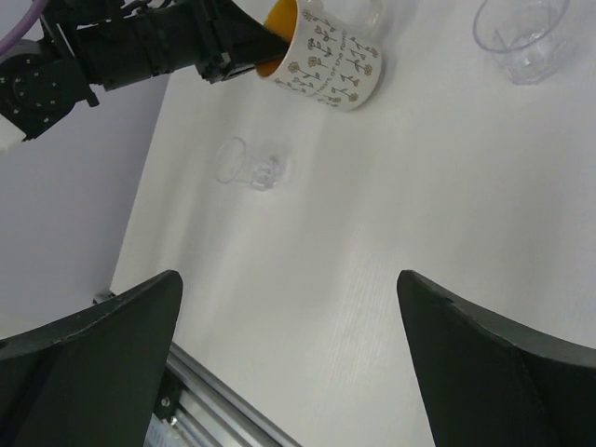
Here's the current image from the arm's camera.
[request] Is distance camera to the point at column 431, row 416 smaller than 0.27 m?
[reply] Yes.
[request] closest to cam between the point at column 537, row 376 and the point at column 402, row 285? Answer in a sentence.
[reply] The point at column 537, row 376 is nearer the lens.
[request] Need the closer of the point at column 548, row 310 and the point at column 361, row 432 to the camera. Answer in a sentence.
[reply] The point at column 548, row 310 is closer to the camera.
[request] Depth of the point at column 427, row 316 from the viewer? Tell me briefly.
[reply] Close to 0.117 m.
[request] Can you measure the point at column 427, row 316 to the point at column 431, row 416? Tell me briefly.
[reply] ~0.031 m
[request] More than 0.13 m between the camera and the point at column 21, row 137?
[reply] Yes.
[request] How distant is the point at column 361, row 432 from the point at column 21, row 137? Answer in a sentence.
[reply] The distance is about 0.422 m.
